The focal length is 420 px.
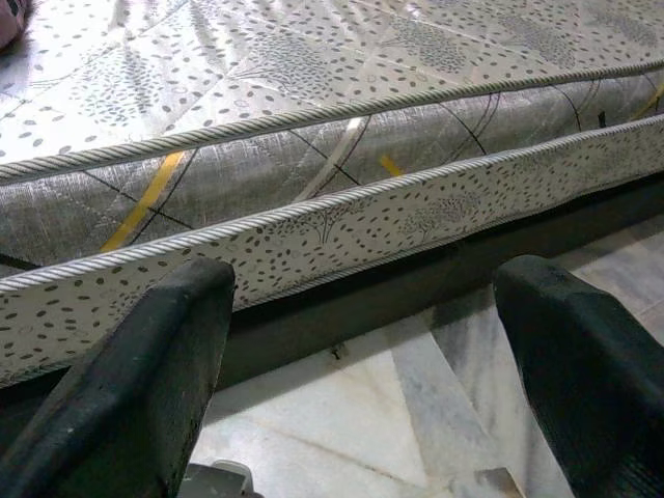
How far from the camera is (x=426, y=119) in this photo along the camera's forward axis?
1.203 feet

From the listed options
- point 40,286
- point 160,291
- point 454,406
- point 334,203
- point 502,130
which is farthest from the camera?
point 454,406

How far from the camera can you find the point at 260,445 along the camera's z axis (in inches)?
22.34

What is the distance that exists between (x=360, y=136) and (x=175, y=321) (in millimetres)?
296

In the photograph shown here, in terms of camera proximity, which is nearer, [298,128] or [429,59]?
[298,128]

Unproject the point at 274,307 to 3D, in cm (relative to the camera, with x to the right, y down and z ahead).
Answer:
(-6.5, 6.6, 45.8)

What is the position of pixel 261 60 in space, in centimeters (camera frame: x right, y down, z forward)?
(-6.3, -16.2, 36.6)

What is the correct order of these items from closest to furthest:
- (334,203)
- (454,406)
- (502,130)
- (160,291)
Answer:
(160,291), (334,203), (502,130), (454,406)

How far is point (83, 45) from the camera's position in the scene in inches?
13.59

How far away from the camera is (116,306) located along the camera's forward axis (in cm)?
33.2

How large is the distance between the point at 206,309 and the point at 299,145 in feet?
0.85

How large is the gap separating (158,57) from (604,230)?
33.57 inches

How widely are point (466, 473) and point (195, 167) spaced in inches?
21.96

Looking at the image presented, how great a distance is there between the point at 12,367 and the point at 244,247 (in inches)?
8.05

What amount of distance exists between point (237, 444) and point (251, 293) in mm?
269

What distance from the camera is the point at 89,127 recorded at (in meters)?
0.29

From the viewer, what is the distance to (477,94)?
1.283 ft

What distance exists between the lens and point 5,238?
0.26 m

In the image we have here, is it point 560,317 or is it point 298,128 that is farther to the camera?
point 298,128

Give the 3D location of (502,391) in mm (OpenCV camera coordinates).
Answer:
(272, 234, 681)

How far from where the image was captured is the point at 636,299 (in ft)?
2.69

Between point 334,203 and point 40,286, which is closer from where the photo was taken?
point 40,286

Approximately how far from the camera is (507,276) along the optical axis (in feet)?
0.32
